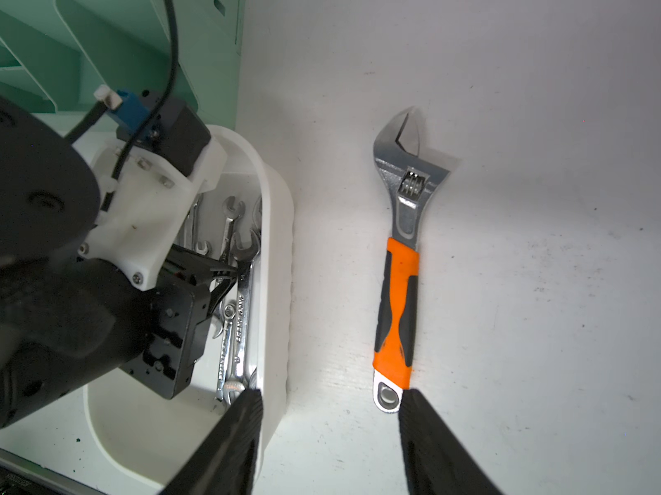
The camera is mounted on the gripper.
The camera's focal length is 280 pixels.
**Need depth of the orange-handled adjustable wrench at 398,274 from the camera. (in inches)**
~7.8 inches

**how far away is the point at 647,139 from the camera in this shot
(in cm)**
~16.9 centimeters

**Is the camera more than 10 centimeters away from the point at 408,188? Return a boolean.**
true

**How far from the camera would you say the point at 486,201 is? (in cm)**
~19.3 centimeters

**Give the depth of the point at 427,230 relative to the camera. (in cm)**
~20.4 centimeters

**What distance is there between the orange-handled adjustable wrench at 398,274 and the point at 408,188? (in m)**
~0.056 meters

